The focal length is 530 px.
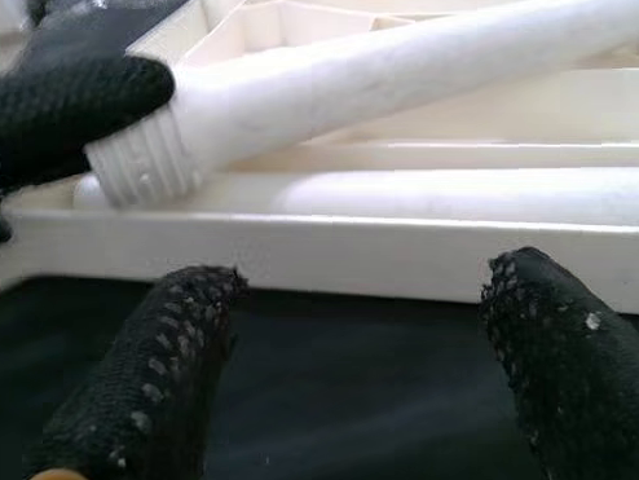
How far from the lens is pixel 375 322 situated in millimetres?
183

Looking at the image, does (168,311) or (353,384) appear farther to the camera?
(353,384)

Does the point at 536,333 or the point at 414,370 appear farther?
the point at 414,370

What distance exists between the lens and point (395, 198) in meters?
0.18

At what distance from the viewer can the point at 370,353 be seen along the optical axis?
0.17m

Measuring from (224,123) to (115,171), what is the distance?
41 millimetres

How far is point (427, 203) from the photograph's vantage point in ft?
0.58

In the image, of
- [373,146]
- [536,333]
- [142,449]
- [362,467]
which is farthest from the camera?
[373,146]

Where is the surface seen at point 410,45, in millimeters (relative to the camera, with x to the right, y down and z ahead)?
(32, -68, 183)

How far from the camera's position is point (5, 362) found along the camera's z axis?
191 mm

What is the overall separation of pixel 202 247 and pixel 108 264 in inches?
1.88

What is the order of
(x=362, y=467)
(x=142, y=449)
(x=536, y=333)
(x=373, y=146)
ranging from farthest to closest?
(x=373, y=146) → (x=362, y=467) → (x=536, y=333) → (x=142, y=449)

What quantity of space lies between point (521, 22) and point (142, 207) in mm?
155

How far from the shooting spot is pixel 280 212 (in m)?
0.19

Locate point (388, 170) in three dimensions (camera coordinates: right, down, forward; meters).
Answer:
(0.028, -0.028, 0.208)

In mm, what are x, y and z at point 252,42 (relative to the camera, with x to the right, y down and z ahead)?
(-46, -137, 360)

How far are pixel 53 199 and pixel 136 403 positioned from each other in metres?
0.18

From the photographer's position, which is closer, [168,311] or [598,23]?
[168,311]

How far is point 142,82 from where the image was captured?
161 millimetres

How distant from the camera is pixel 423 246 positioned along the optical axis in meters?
0.17

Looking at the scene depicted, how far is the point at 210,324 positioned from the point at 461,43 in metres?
0.15

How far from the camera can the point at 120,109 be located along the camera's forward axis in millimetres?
160

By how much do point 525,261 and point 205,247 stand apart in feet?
0.41
